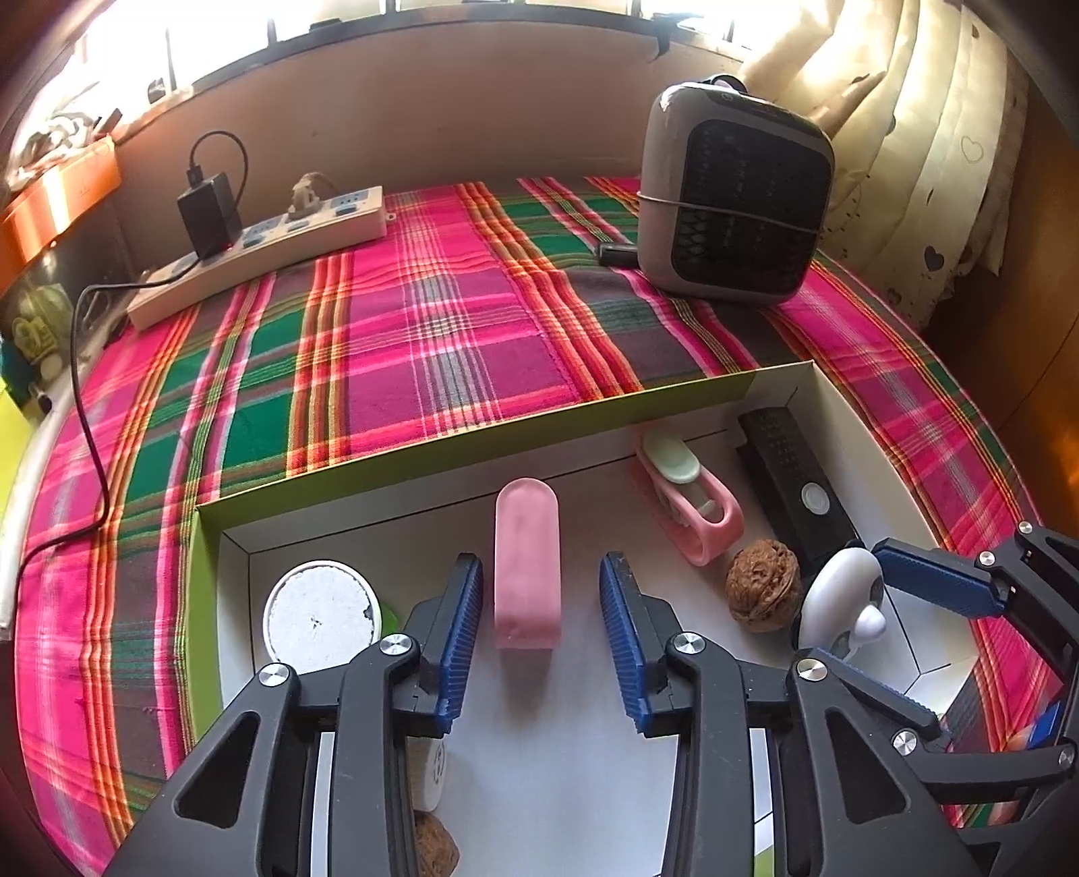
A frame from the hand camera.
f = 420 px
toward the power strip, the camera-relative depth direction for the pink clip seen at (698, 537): farther
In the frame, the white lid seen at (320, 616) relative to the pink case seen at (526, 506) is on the left.
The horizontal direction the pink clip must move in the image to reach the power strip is left.
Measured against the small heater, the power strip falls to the left in the image.
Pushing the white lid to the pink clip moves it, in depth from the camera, farther
